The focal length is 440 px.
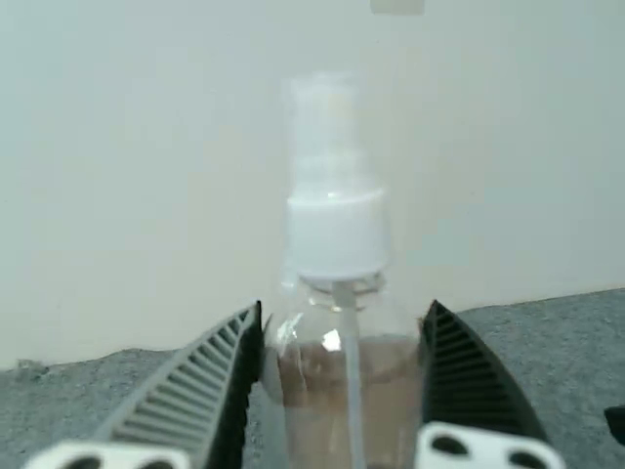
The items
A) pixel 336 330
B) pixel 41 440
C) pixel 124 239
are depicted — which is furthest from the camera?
pixel 124 239

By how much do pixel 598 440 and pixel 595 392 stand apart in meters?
0.08

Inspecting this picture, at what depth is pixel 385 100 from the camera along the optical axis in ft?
1.80

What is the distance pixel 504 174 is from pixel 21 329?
686 millimetres

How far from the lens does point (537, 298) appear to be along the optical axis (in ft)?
2.25

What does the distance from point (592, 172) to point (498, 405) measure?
66.6 centimetres

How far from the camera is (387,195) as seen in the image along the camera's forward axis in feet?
1.96

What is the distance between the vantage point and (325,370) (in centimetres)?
10.8

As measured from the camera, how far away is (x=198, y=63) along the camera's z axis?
49.6 centimetres

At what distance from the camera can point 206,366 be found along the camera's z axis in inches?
3.83

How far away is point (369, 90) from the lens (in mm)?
544

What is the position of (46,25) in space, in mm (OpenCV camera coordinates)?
(-276, -220, 458)

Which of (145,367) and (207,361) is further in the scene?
(145,367)

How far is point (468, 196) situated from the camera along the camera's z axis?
61.6 cm

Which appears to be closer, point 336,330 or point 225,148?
point 336,330

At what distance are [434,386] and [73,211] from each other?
22.07 inches

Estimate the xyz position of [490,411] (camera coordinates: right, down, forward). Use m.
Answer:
(0.032, 0.031, 0.080)
